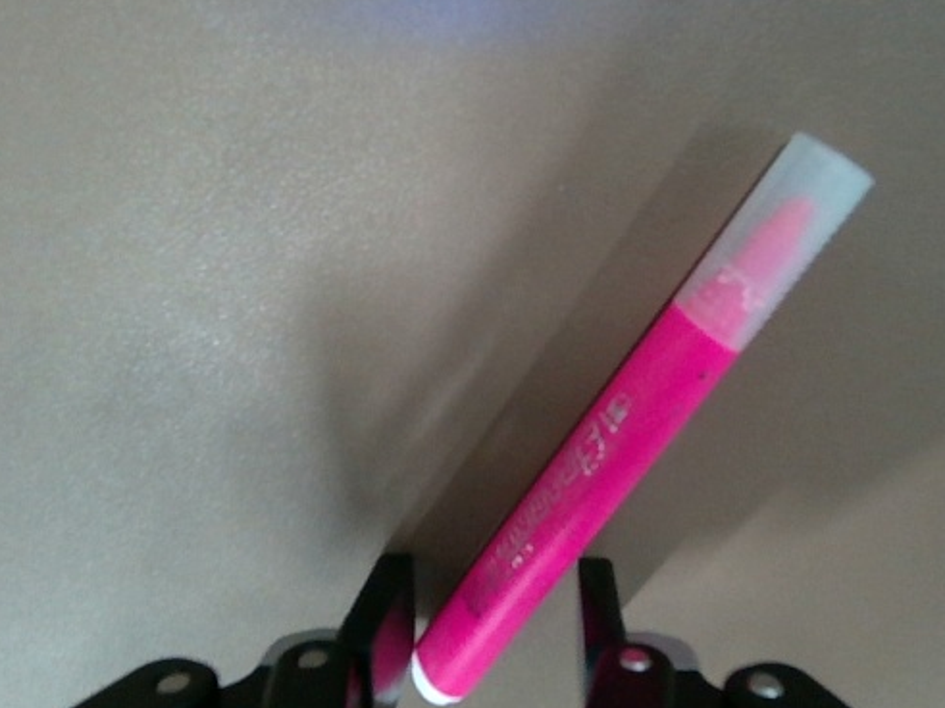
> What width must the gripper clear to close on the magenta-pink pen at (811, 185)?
0.6 inches
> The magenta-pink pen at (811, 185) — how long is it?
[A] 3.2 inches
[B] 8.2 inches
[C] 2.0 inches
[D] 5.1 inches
D
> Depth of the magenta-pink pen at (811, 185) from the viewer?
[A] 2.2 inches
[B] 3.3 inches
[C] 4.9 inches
C
